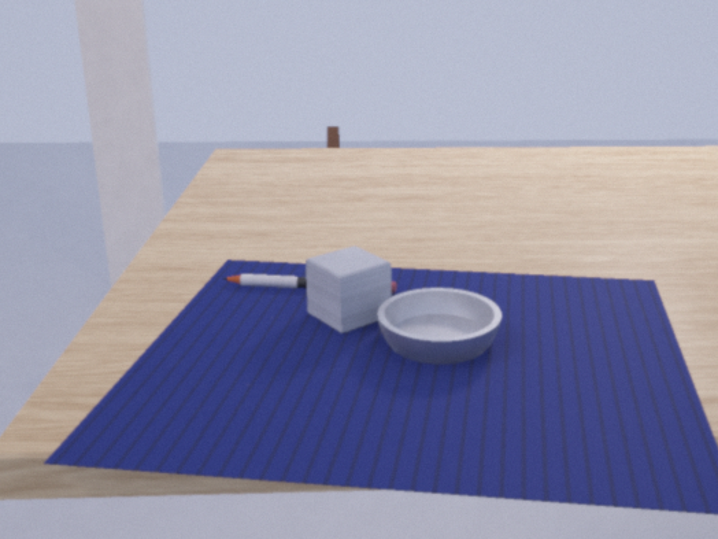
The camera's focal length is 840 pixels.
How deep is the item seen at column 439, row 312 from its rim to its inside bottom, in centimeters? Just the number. 1.6
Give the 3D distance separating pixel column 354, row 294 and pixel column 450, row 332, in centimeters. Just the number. 6.9
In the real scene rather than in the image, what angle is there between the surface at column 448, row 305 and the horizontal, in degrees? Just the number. 71
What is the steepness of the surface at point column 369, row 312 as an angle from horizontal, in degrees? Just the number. 90
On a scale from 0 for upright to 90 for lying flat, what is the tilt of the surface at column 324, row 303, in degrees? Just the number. 0
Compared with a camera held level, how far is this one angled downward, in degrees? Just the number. 22
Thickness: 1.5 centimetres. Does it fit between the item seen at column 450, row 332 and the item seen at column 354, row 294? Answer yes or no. No
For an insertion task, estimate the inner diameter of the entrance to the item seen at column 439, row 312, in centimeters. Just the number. 7.2
